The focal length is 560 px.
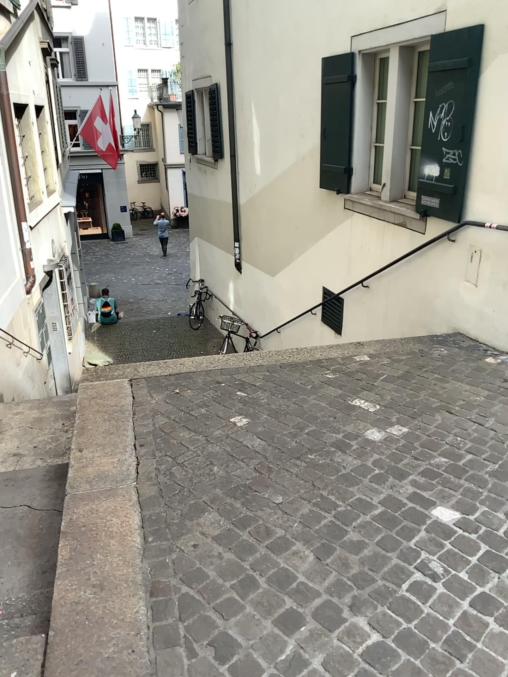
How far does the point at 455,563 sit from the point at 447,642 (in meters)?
0.36

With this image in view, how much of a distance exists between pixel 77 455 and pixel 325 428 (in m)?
1.33

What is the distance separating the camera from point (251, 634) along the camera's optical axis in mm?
1807

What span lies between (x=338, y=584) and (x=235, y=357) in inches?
92.4

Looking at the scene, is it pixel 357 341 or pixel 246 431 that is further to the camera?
pixel 357 341

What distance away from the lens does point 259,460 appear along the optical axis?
9.15 ft

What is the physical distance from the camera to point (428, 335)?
4.48m

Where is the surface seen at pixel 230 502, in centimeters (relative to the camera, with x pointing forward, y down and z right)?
(246, 75, -10)

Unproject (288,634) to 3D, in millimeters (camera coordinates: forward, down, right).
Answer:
(1807, 978, 114)

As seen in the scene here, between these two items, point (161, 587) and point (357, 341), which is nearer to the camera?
point (161, 587)

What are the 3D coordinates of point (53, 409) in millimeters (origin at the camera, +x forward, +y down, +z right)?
(4875, 685, -1736)

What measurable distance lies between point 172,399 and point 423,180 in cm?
278

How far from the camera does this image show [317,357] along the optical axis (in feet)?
13.4

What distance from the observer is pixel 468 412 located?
317cm

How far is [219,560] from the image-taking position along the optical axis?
2.12 meters

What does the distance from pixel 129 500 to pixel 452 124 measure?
11.8 ft

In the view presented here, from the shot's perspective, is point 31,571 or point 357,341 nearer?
point 31,571

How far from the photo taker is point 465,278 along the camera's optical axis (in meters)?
4.34

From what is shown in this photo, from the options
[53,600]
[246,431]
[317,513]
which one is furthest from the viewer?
[246,431]

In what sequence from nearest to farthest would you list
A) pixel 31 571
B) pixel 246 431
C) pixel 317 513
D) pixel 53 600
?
pixel 53 600 < pixel 317 513 < pixel 31 571 < pixel 246 431

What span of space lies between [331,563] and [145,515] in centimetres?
82

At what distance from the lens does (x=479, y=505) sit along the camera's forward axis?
2383mm

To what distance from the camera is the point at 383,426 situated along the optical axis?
3.08 metres
